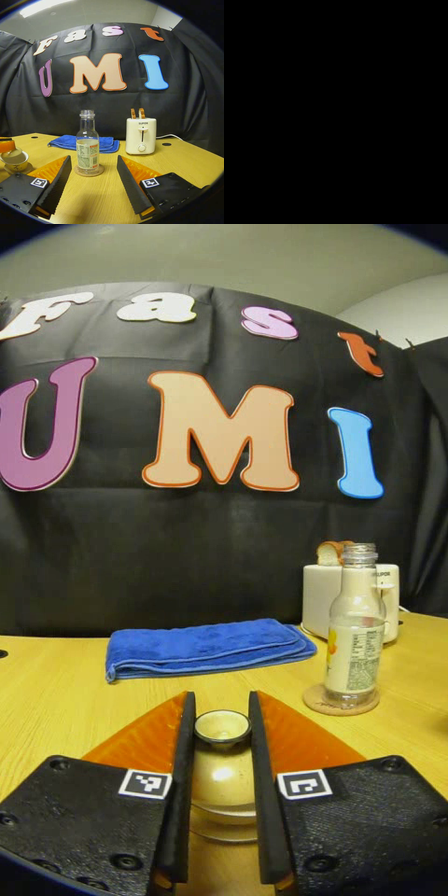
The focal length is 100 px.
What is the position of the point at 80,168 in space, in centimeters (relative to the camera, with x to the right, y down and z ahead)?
(-8.1, 18.2, 23.1)

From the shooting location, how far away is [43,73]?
65.1 centimetres

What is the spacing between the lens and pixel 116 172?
0.251 metres

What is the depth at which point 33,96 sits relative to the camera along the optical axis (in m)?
0.683

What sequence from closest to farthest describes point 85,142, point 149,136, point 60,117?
point 85,142
point 149,136
point 60,117

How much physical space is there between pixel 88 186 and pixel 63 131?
0.588 meters

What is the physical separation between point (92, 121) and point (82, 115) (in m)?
0.031

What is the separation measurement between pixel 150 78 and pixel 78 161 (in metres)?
0.627

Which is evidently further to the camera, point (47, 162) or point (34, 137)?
point (34, 137)

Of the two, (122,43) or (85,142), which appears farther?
(122,43)

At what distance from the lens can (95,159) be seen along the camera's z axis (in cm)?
23.7

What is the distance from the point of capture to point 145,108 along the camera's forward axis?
591 mm

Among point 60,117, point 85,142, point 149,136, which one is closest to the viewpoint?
point 85,142

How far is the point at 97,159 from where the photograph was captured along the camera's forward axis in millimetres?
245

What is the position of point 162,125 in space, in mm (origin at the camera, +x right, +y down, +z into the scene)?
(332, 95, 583)

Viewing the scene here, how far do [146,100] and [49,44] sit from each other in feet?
3.921

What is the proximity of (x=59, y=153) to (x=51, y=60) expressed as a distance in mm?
823

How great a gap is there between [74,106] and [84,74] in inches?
10.40

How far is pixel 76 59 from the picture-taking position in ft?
2.069

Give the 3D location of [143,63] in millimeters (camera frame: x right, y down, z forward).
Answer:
(230, -374, 584)

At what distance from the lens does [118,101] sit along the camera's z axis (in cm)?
60.9

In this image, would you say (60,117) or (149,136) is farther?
(60,117)

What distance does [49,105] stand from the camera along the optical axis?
671 mm
